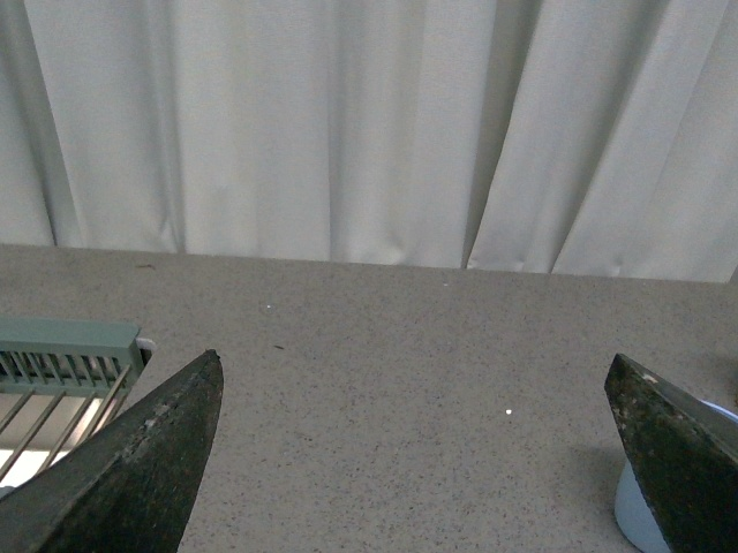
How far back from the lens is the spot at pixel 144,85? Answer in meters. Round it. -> 0.56 meters or so.
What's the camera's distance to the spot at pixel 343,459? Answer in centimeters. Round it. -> I'd say 40 centimeters.
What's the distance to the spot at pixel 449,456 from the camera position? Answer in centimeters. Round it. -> Close to 41 centimeters.
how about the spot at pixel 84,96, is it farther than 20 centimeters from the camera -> yes
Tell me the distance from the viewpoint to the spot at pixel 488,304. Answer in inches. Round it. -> Around 24 inches.
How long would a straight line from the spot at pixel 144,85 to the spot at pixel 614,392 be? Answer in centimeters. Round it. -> I'd say 62 centimeters.
